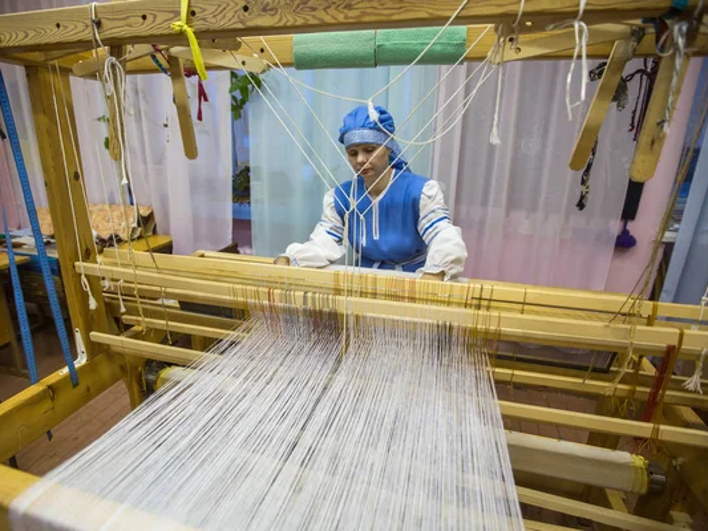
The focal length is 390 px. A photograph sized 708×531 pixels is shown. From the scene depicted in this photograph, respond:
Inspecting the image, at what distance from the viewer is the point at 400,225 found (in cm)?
160

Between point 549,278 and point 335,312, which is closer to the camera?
point 335,312

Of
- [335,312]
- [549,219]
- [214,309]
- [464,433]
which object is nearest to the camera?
[464,433]

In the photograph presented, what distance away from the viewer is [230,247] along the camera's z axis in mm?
2501

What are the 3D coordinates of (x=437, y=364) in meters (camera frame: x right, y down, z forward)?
(0.19, 0.22, 0.90)

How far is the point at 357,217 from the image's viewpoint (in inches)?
64.4

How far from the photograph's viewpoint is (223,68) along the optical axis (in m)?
1.08

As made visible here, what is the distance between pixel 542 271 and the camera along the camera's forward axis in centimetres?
223

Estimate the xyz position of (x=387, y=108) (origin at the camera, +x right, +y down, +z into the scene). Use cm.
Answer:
(17, -83, 208)

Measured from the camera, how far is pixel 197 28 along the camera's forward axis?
70 centimetres

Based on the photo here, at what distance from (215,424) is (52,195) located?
754 mm

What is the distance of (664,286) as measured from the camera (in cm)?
215

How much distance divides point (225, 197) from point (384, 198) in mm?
1393

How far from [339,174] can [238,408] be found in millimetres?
1744

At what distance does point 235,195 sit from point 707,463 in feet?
8.35

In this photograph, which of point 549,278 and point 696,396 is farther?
point 549,278

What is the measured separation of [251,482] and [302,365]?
30cm

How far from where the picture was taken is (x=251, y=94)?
2275 millimetres

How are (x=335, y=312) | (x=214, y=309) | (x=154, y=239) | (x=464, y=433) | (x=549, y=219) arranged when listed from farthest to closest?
(x=154, y=239) > (x=549, y=219) > (x=214, y=309) > (x=335, y=312) > (x=464, y=433)

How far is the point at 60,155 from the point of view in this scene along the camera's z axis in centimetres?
97

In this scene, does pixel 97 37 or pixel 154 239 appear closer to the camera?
pixel 97 37

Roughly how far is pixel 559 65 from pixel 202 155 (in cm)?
206

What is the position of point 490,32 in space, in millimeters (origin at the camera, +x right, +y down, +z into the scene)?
(320, -548, 939)
